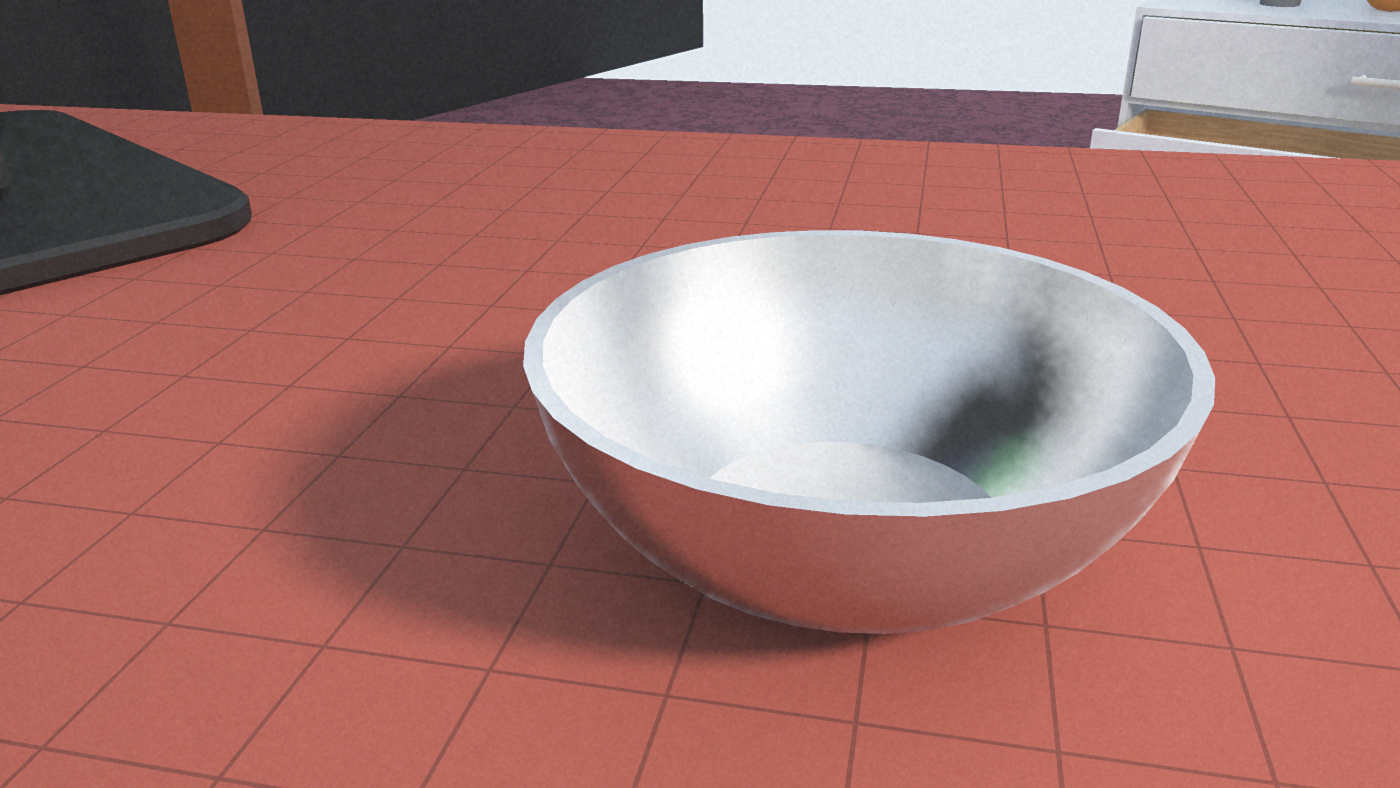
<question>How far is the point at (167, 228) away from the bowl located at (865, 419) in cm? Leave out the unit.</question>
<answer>23.5</answer>
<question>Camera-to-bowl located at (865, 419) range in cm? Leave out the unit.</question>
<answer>22.2</answer>
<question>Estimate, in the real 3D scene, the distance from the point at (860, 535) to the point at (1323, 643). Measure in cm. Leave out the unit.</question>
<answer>8.9</answer>
